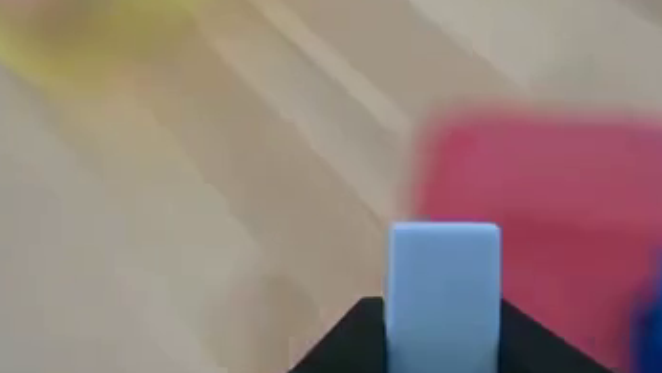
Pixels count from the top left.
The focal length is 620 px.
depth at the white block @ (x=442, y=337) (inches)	3.3
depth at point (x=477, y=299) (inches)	3.3
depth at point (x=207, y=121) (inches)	13.1
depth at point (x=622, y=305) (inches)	9.4
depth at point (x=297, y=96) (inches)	12.8
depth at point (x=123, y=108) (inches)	13.9
